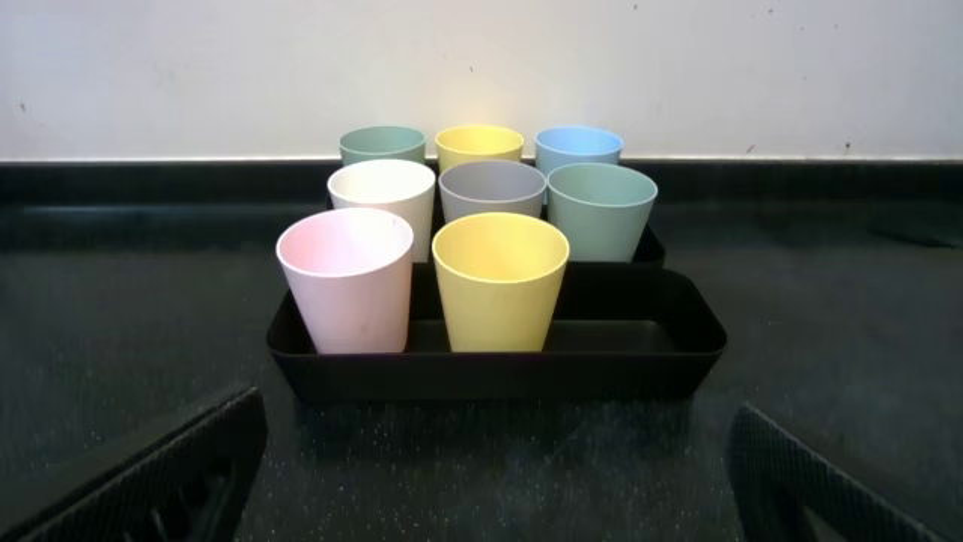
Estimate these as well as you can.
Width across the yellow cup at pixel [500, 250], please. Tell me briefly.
Somewhere near 63 mm.
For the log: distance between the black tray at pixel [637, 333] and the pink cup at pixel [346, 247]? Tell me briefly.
Around 206 mm, point to point.
